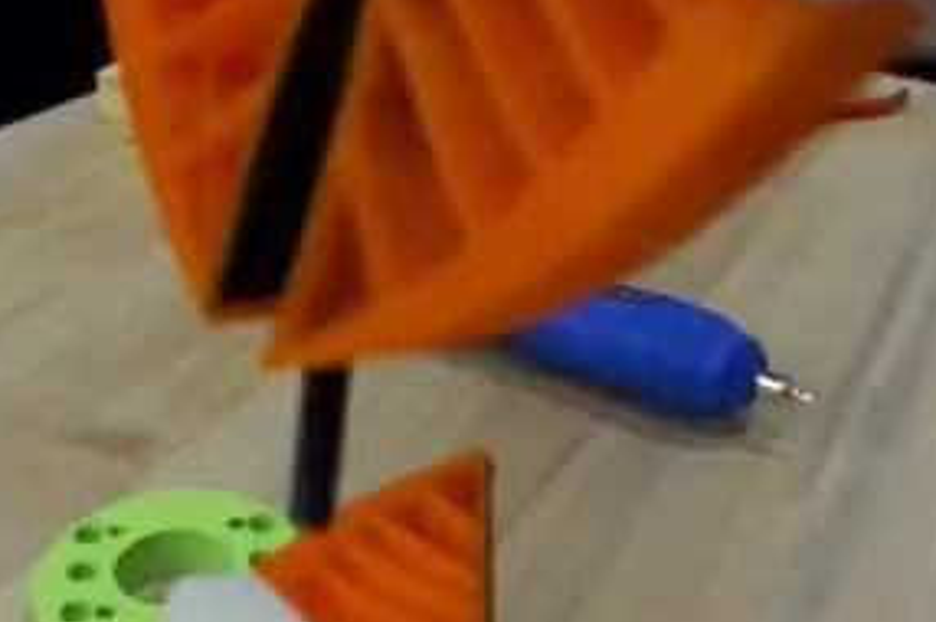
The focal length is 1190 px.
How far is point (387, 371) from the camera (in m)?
0.534
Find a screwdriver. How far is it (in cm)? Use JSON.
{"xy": [639, 345], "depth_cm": 49.8}
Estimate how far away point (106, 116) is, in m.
0.772
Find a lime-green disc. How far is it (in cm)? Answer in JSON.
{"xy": [168, 535], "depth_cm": 40.6}
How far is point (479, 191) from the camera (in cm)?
11.2
